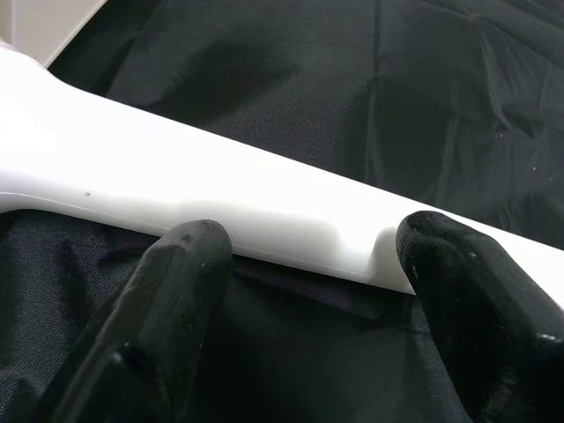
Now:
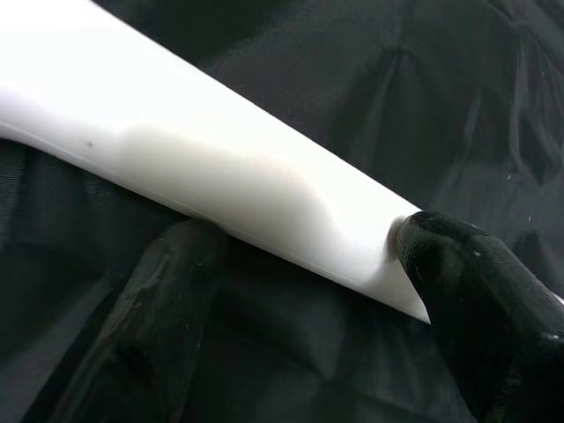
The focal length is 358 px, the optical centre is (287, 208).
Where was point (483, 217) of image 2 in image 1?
[486, 170]
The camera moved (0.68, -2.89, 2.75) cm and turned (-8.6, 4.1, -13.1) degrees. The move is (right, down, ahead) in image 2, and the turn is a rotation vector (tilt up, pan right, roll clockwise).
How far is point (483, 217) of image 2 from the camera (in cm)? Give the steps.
In image 1: (486, 170)
Lens distortion: small
With the camera's turn undone = (486, 170) rotated by (8.6, -4.1, 13.1) degrees = (466, 160)
Shift in y = 160 − 217 = -57 px
Pixels from centre = 160 − 208 = -48 px
Depth = (focal length × move down − pixels from centre × move ahead) / shift = (358 × (-2.89) − (-48) × 2.75) / (-57) = (-1034.62 − (-132)) / (-57) = -902.62 / (-57) = 15.8 cm
